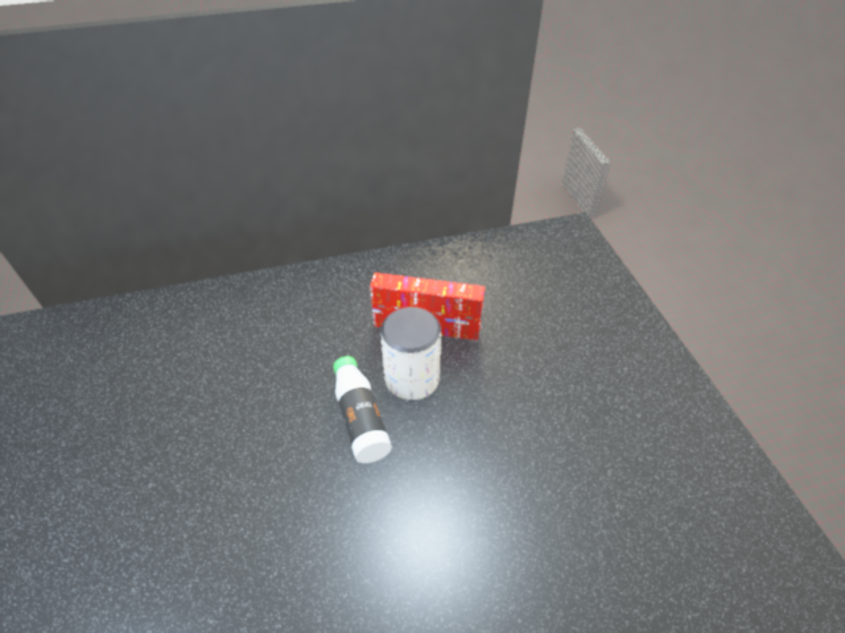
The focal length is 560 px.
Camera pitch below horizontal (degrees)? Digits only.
48
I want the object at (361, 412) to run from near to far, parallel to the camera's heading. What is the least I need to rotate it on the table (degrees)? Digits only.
20
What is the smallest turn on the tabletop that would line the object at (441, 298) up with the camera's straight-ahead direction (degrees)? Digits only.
80
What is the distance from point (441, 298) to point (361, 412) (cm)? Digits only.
19
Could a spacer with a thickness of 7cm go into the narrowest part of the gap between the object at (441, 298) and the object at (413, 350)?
nope
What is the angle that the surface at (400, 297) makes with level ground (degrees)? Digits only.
89
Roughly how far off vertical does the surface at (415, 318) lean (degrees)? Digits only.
90
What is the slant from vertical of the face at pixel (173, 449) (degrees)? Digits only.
90
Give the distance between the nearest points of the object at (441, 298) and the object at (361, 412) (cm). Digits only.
8
